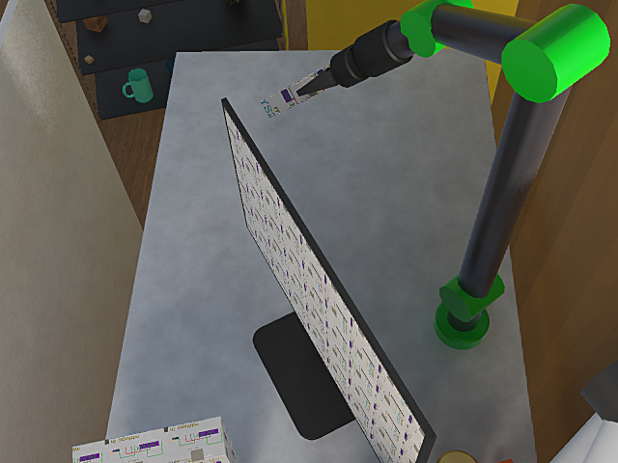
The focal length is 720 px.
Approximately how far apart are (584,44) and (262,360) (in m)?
0.76

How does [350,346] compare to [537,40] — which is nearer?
[537,40]

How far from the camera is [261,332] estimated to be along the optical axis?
1.27 m

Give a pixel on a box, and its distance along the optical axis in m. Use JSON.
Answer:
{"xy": [290, 95], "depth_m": 1.199}

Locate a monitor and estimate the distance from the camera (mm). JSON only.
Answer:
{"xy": [324, 326], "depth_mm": 1026}

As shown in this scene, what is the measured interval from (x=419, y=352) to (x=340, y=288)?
0.44m

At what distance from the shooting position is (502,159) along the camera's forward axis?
2.781ft

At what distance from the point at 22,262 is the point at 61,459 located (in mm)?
521

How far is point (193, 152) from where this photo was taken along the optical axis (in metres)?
1.50

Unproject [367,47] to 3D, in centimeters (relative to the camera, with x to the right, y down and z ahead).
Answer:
(8.4, -26.6, 105.1)

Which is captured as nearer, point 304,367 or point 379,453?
point 379,453

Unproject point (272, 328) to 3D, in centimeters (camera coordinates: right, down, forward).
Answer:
(-6.4, 17.1, 127.1)

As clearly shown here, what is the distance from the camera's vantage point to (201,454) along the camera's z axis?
90.7 cm

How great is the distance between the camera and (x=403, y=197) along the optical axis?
1.42 metres

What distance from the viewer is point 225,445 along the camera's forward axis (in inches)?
36.32

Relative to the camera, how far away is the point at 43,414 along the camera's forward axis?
1580 mm

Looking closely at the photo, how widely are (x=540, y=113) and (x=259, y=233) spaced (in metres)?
0.57

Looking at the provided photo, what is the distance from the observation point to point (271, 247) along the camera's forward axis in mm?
1155
